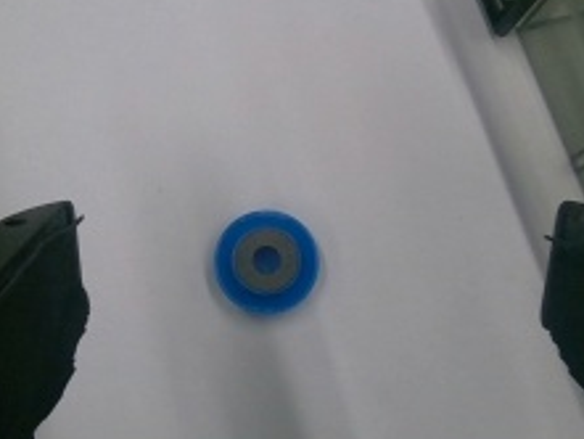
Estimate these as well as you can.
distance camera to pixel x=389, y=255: 6.8 inches
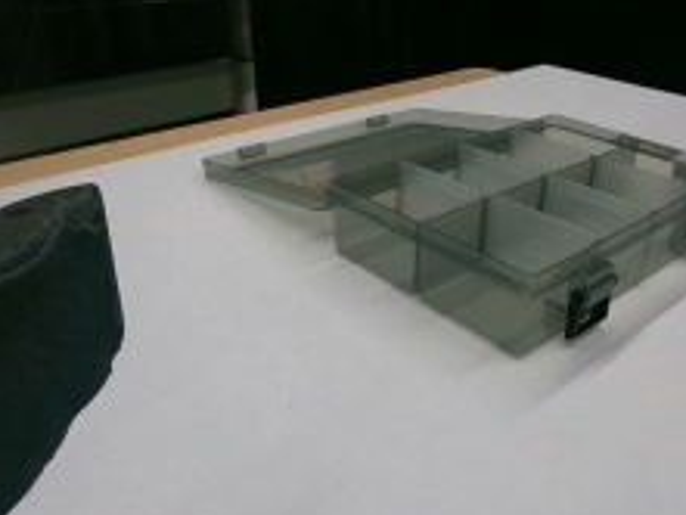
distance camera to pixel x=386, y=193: 14.8 inches
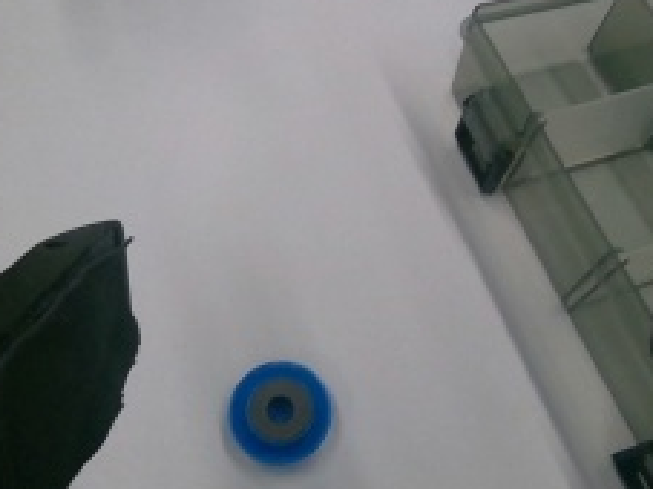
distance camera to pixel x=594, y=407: 7.6 inches
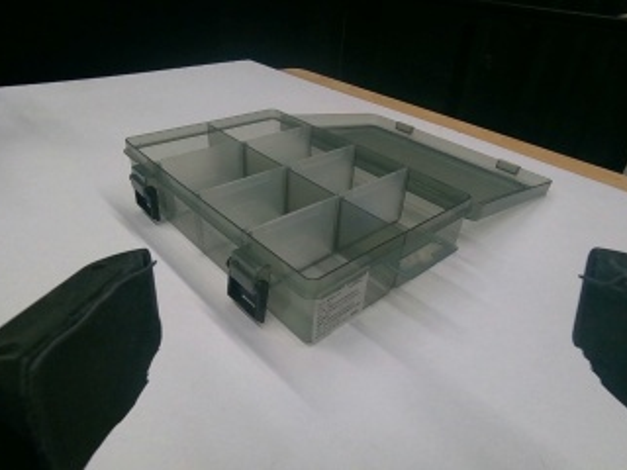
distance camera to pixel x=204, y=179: 11.5 inches
